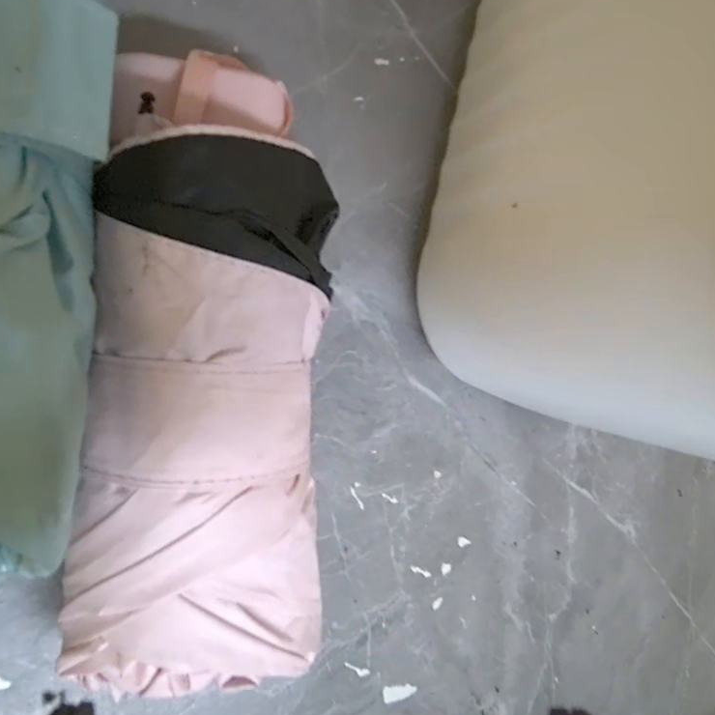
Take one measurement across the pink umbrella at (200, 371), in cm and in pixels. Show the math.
Physical size: about 15.9 cm
Opposite edges: (187, 694), (214, 56)
Apparent size = sqrt((214 - 187)^2 + (694 - 56)^2) = 639 px
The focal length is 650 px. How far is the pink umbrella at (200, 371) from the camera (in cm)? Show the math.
Depth = focal length * physical size / apparent size = 650 * 15.9 / 639 = 16.2 cm
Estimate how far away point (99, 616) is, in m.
0.163
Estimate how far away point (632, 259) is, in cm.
15.5
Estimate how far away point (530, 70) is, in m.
0.207
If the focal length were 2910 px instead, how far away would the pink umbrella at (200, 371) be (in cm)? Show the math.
Depth = focal length * physical size / apparent size = 2910 * 15.9 / 639 = 72.4 cm
